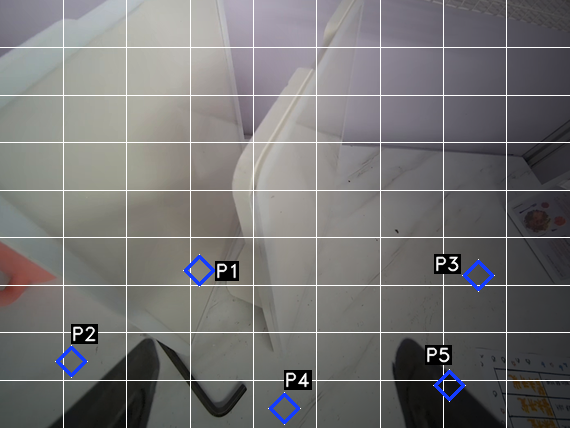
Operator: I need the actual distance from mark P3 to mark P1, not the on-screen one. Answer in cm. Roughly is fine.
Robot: 47 centimetres
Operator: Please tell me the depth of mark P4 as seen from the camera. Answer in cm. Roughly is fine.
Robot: 33 centimetres
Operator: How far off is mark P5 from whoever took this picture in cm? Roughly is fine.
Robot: 7 centimetres
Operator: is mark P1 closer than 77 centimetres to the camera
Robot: yes
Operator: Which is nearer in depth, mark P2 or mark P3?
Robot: mark P2
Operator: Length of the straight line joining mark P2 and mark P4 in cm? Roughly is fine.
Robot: 24 centimetres
